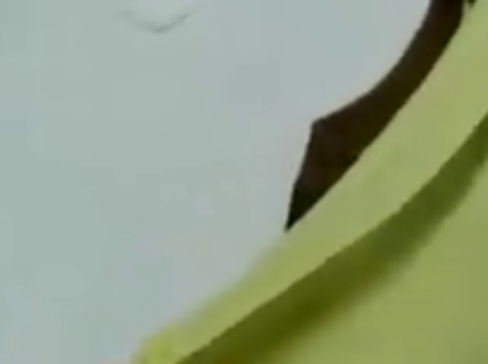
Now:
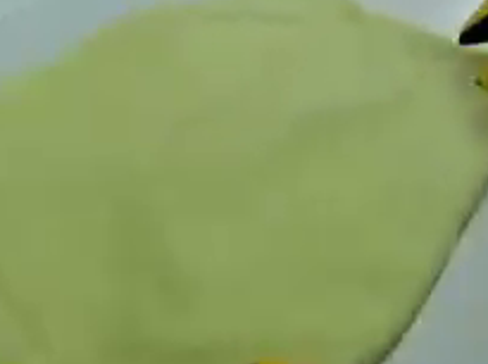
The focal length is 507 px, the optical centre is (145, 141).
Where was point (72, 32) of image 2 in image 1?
out of view
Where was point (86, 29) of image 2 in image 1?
out of view
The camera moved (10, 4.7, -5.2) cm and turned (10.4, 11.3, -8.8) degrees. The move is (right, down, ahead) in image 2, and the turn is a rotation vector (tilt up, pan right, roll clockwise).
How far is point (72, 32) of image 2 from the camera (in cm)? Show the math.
In image 1: out of view, so can't triangulate
Depth ≈ 31.9 cm
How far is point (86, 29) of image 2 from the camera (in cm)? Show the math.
In image 1: out of view, so can't triangulate
Depth ≈ 32.0 cm
